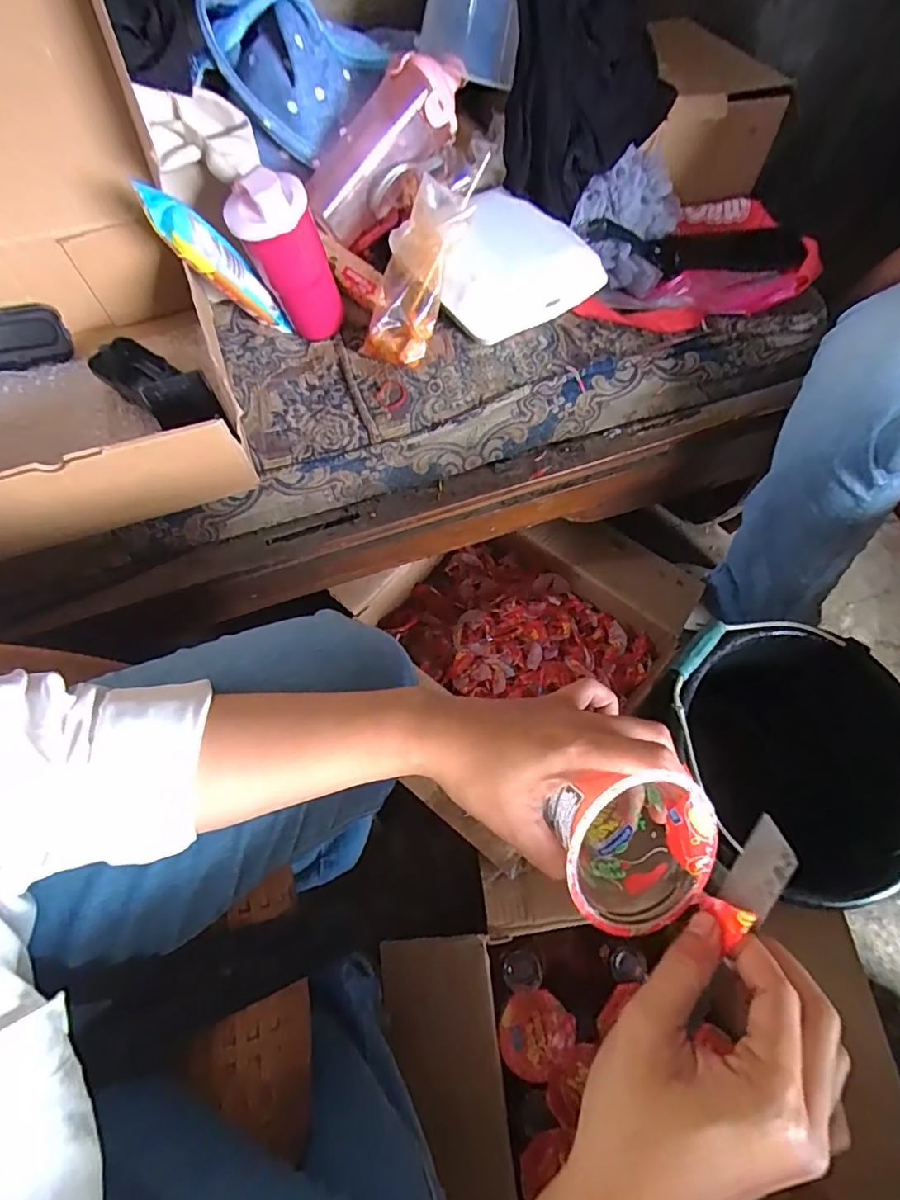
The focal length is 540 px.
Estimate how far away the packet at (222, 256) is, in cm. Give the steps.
Edges: (133, 187), (292, 327)
Actual size ≈ 20.3 cm
Size in the image = √((292 - 133)² + (327 - 187)²) = 212 px
Depth = focal length · actual size / size in the image = 540 · 20.3 / 212 = 51.7 cm
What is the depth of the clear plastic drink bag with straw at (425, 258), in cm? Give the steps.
Edges: (487, 150), (416, 363)
Actual size ≈ 23.0 cm
Size in the image = √((487 - 416)² + (363 - 150)²) = 225 px
Depth = focal length · actual size / size in the image = 540 · 23.0 / 225 = 55.2 cm
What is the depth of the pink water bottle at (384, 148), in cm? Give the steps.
Edges: (457, 59), (325, 231)
Actual size ≈ 23.9 cm
Size in the image = √((457 - 325)² + (231 - 59)²) = 217 px
Depth = focal length · actual size / size in the image = 540 · 23.9 / 217 = 59.5 cm
